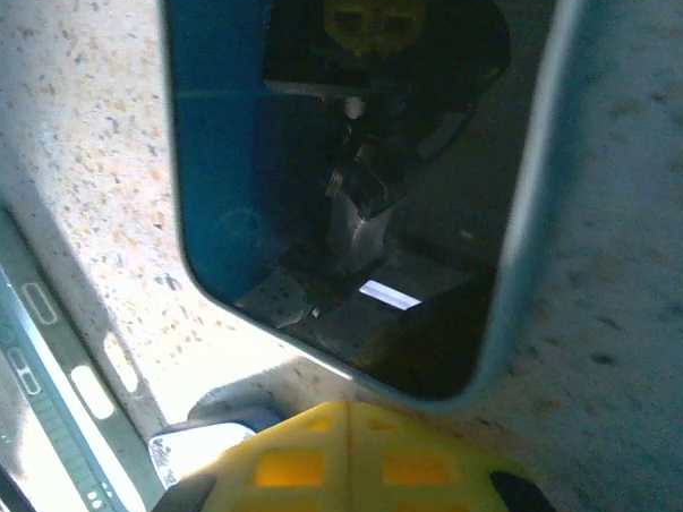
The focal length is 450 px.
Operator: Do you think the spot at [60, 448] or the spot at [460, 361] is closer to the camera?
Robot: spot at [460, 361]
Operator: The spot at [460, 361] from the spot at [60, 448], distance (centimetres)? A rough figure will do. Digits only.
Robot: 22
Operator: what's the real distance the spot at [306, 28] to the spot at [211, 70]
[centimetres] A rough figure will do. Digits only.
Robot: 2
